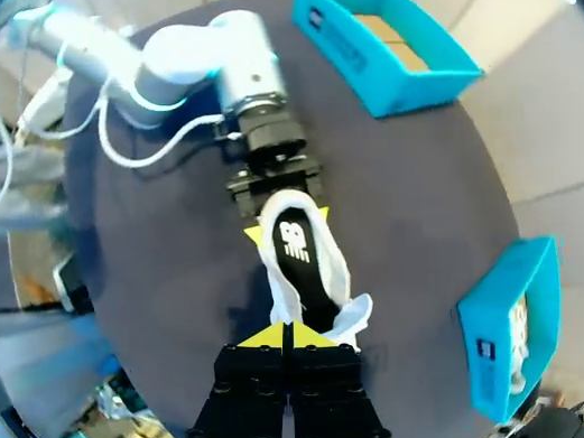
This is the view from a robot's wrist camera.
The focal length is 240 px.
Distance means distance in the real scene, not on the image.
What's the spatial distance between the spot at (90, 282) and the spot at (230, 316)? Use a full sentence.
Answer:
The direct distance between the spot at (90, 282) and the spot at (230, 316) works out to 286 millimetres.
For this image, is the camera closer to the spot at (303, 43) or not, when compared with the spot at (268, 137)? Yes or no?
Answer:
no
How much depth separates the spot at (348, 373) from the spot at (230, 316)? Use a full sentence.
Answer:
Depth-wise, the spot at (230, 316) exceeds the spot at (348, 373) by 262 millimetres.
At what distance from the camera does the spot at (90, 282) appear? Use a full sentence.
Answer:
The distance from the camera to the spot at (90, 282) comes out to 309 millimetres.
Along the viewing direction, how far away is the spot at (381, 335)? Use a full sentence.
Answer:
The spot at (381, 335) has a depth from the camera of 352 millimetres.
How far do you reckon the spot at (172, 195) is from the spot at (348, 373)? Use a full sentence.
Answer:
The distance of the spot at (172, 195) from the spot at (348, 373) is about 371 millimetres.
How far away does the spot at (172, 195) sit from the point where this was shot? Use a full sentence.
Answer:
Measured from the camera, the spot at (172, 195) is 354 millimetres away.
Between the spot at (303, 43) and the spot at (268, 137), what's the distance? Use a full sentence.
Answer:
distance from the spot at (303, 43) to the spot at (268, 137) is roughly 383 millimetres
